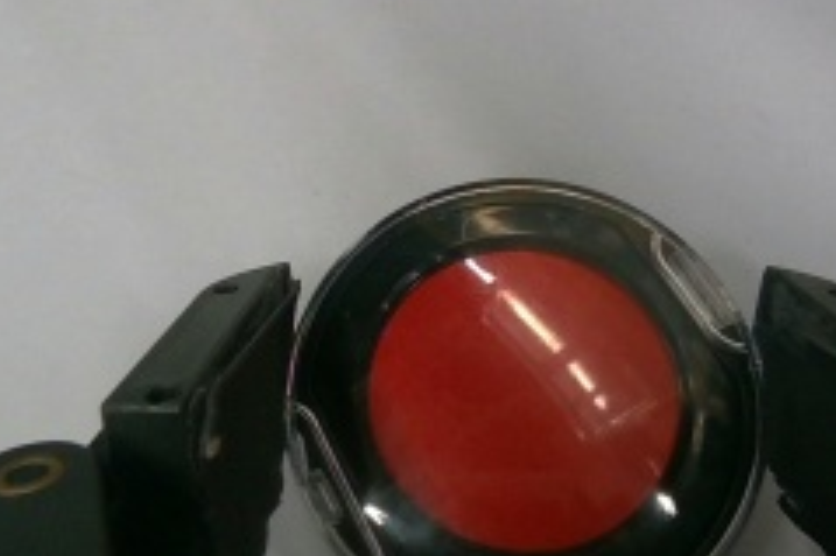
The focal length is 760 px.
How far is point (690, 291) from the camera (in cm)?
8.7
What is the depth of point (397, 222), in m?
0.091
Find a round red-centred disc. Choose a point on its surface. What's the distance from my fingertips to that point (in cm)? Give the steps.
Where the fingertips would meet: at (506, 323), depth ≈ 11.2 cm
Round red-centred disc: at (522, 365), depth ≈ 8.3 cm
Forward = object depth - fingertip depth = 8.3 - 11.2 = -2.9 cm
Right of the fingertips ≈ 0.0 cm
Down from the fingertips ≈ 0.3 cm
Straight-line distance = √(forward² + right² + down²) = √((-2.9)² + 0.0² + 0.3²) = 2.9 cm
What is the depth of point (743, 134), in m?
0.135
